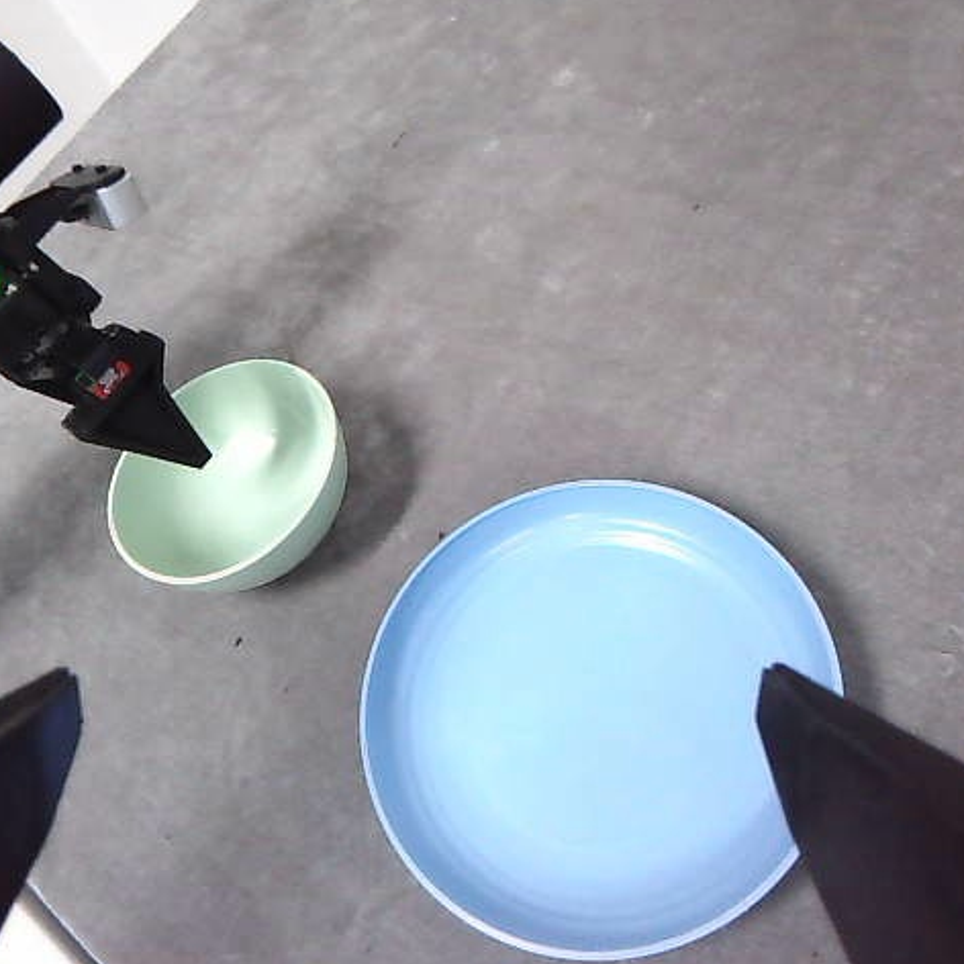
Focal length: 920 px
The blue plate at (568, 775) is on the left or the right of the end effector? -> Right
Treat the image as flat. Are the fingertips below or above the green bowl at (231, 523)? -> Below
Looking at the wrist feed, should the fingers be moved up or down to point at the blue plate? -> Down
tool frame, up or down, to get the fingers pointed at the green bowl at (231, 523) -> Down
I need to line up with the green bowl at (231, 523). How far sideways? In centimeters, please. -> Left by 10.6 cm
